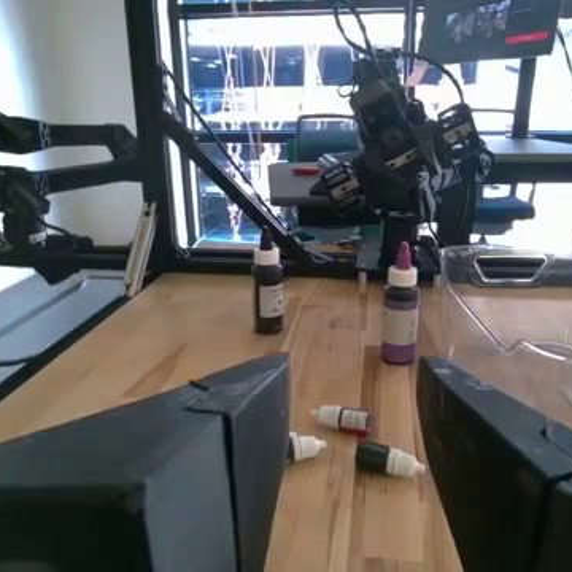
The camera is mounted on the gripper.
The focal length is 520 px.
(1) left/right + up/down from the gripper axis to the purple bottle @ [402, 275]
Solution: right by 7.6 cm, down by 10.6 cm
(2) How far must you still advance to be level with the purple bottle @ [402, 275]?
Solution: 37.1 cm
